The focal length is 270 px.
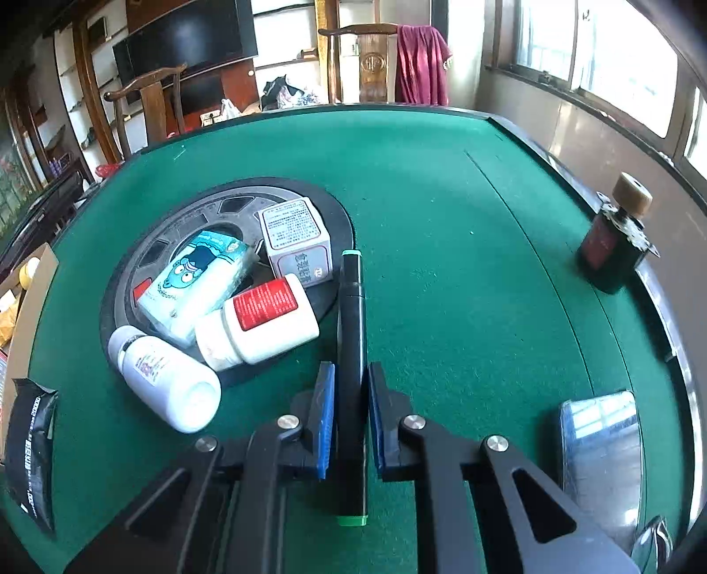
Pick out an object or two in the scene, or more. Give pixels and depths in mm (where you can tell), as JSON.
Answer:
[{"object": "small box", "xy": [296, 238], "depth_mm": 149}, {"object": "green felt table", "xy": [442, 212], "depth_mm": 217}, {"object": "black marker", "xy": [351, 353], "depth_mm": 123}, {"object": "tissue pack", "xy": [199, 277], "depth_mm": 153}, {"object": "tabletop", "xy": [442, 186], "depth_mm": 244}, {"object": "small jar", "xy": [614, 247]}]

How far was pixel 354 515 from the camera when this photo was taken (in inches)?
3.25

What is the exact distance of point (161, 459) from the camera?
0.105 meters

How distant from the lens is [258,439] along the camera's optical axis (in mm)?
69

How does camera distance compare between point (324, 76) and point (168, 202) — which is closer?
point (168, 202)

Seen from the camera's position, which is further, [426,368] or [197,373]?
[426,368]

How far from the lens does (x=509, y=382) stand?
0.416ft

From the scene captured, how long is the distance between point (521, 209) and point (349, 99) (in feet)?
6.476

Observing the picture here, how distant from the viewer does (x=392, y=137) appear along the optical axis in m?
0.330

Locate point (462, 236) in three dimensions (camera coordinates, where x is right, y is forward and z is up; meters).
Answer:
(0.088, 0.197, 0.050)

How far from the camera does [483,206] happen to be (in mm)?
224

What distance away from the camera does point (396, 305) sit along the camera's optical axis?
0.529 feet

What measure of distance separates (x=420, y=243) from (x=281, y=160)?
21.3 cm

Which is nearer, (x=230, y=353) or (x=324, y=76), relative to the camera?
(x=230, y=353)

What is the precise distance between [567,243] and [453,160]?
0.167 m

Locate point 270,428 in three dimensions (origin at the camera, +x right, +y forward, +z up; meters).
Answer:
(-0.024, 0.074, -0.039)

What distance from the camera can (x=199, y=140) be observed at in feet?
1.374

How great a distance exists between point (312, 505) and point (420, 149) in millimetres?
369
